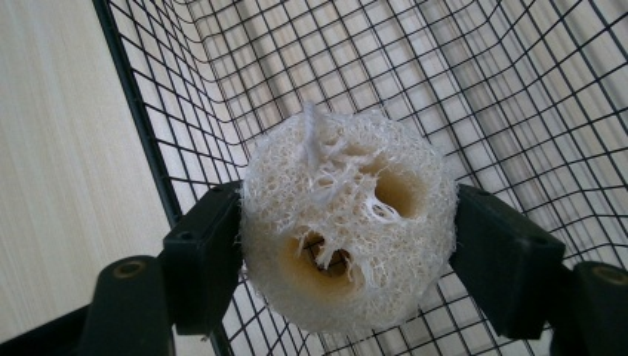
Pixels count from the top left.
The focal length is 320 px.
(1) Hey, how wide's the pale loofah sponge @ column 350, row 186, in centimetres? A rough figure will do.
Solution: 5cm
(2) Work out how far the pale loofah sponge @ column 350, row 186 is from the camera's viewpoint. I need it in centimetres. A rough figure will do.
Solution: 7cm
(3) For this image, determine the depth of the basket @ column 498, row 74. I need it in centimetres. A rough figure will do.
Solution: 16cm
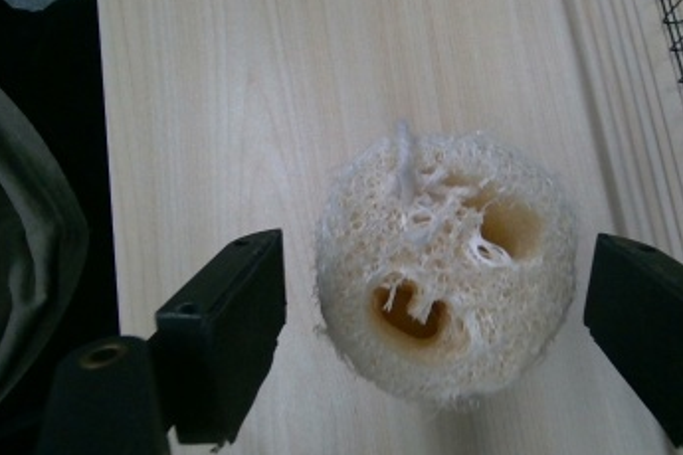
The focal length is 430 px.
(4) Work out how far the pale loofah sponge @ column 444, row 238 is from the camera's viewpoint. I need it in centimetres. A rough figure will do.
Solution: 9cm
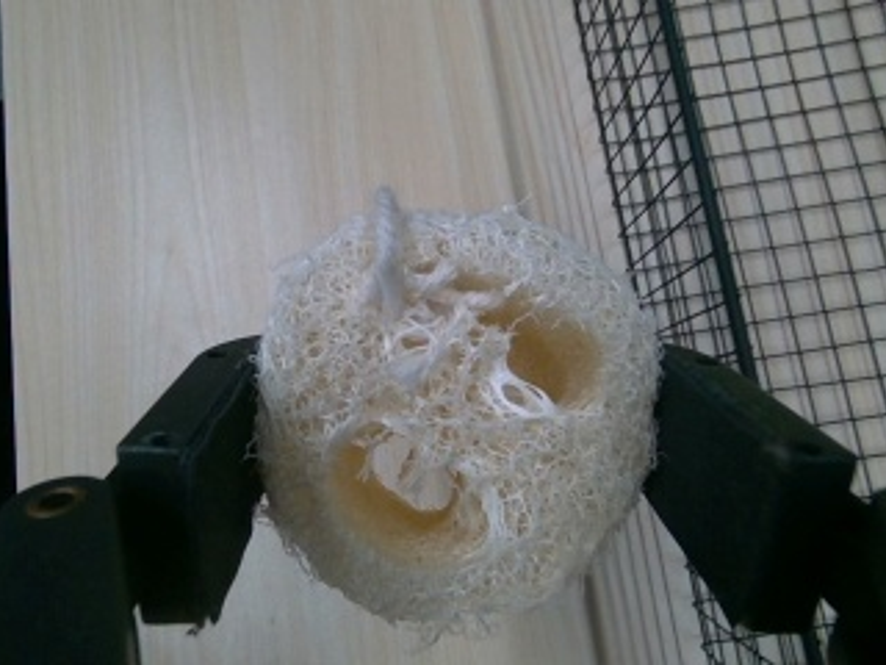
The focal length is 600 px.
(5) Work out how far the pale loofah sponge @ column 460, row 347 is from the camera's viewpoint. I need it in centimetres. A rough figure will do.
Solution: 7cm
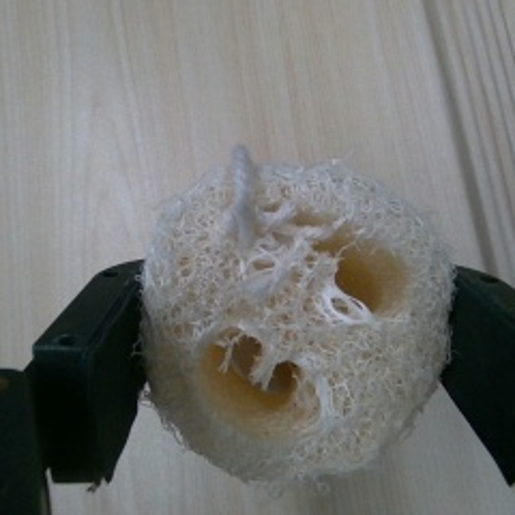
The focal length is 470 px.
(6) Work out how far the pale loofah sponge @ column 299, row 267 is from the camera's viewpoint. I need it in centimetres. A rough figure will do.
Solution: 7cm
